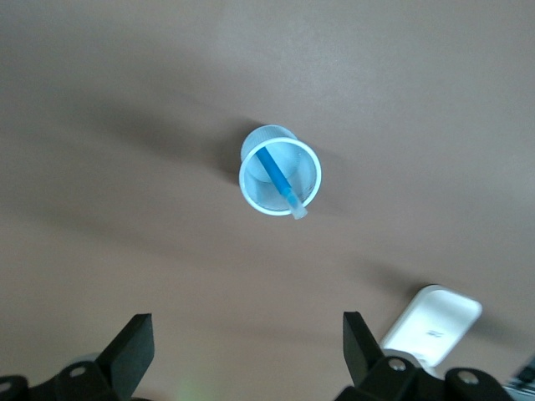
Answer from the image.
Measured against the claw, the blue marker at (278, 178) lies right.
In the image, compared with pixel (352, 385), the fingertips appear higher.
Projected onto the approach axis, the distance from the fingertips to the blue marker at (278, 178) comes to 21.8 centimeters.
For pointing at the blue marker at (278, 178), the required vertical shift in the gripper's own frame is up.
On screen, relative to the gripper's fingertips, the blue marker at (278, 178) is higher.
